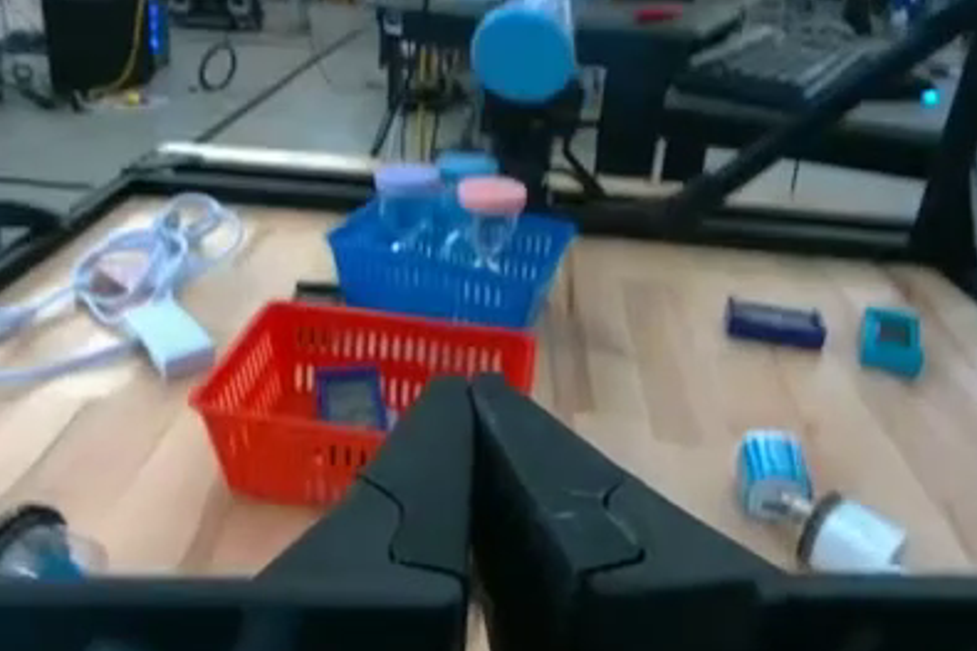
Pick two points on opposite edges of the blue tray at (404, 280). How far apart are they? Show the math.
Actual size ≈ 14.9 cm
Edges: (335, 255), (555, 274)
Apparent size = √((555 - 335)² + (274 - 255)²) = 221 px
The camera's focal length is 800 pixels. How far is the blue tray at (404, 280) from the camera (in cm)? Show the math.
Depth = focal length × actual size / apparent size = 800 × 14.9 / 221 = 53.9 cm
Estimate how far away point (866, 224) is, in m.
0.722
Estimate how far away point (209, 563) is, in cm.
35.2
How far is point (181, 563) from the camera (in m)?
0.352
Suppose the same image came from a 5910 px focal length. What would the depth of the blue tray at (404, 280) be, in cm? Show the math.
Depth = focal length × actual size / apparent size = 5910 × 14.9 / 221 = 398.5 cm
